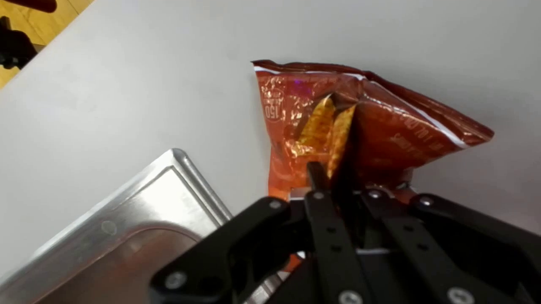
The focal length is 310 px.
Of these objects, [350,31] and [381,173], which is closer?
[381,173]

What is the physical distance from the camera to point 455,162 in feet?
0.676

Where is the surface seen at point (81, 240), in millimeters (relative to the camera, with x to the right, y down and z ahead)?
(-155, 74, 249)

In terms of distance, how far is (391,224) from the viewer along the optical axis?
98 millimetres

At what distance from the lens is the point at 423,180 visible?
8.33 inches

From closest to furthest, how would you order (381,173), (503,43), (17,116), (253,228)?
1. (253,228)
2. (381,173)
3. (503,43)
4. (17,116)

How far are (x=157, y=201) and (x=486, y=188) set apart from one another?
234 mm

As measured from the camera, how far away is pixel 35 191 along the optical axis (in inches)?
9.75

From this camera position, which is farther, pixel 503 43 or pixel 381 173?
pixel 503 43

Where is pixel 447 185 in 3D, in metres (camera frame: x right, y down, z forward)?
(0.118, 0.025, 0.210)

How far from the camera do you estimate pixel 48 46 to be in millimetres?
223

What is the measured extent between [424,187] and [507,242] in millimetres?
122

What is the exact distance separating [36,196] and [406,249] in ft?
0.917

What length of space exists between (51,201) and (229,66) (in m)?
0.182

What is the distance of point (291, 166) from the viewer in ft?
0.560

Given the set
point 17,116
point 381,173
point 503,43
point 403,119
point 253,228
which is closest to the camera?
point 253,228

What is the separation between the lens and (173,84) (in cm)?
21.8

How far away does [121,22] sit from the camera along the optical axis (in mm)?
213

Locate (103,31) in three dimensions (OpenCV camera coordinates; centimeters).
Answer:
(-11.8, -8.2, 21.5)

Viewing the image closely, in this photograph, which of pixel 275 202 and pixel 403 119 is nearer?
pixel 275 202

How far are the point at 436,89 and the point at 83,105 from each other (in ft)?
0.812

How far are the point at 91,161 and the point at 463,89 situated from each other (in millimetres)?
268

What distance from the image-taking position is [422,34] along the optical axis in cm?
19.2
